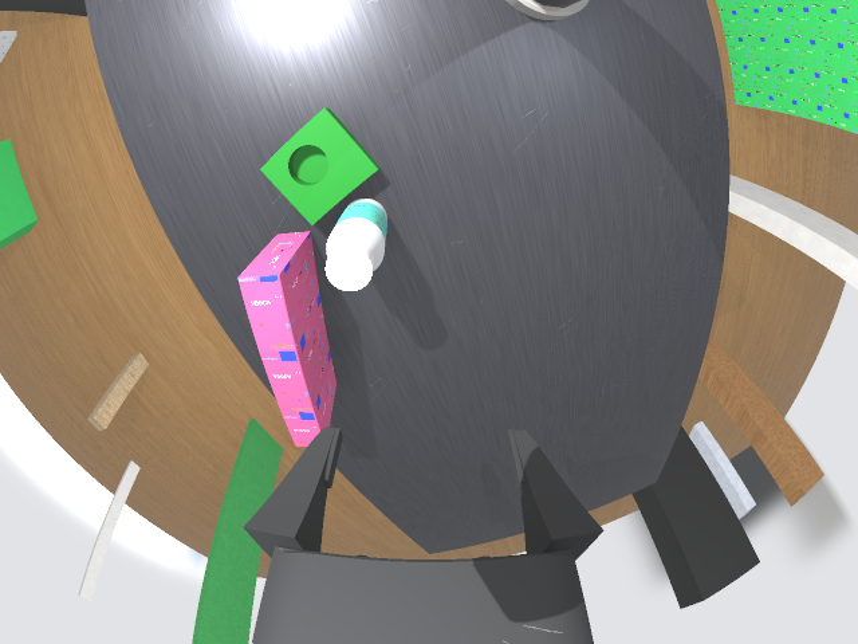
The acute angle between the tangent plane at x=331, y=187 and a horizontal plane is 0 degrees.
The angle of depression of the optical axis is 57 degrees.
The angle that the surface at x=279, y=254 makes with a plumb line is 0 degrees.
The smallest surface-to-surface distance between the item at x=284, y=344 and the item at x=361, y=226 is 32mm.
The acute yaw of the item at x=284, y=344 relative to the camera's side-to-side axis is 89 degrees.
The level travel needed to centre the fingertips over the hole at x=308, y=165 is 125mm.
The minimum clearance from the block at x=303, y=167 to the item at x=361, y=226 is 9mm.
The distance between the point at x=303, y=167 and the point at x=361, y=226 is 101mm.
